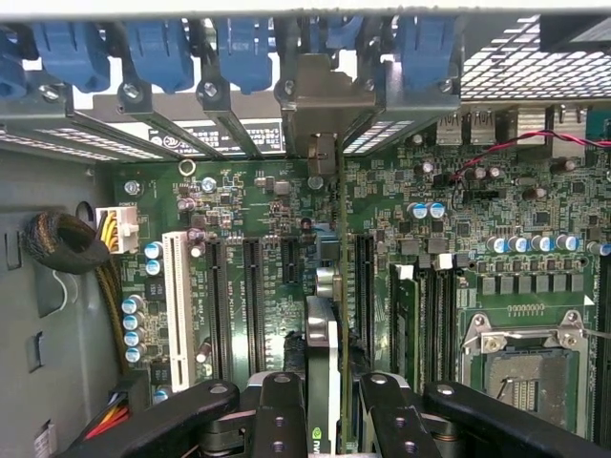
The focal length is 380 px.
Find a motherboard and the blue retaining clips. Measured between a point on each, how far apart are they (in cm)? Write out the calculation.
Motherboard: at (458, 219), depth: about 21.2 cm
Blue retaining clips: at (247, 48), depth: about 8.3 cm
Offset in the image plane: about 10.5 cm
Depth offset = 21.2 - 8.3 = 12.9 cm
Total distance = sqrt(offset in the image plane^2 + depth offset^2) = sqrt(10.5^2 + 12.9^2) = 16.6 cm
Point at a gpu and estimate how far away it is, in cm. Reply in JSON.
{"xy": [325, 334], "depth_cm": 13.1}
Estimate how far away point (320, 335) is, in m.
0.130
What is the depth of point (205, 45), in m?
0.091
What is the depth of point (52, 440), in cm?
15.9
